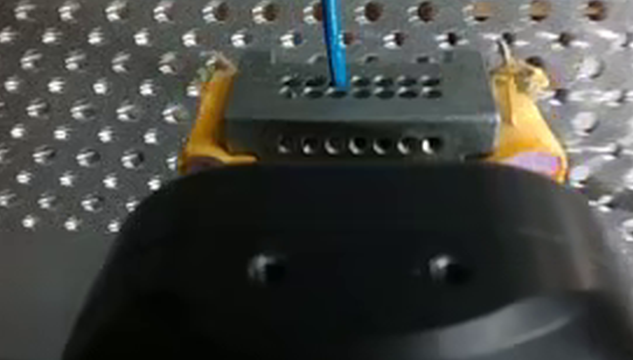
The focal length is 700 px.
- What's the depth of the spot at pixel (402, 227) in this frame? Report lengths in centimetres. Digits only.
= 8.3
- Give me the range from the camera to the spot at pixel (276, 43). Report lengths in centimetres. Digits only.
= 27.2
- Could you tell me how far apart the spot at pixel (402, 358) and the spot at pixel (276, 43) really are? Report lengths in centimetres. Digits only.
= 21.8
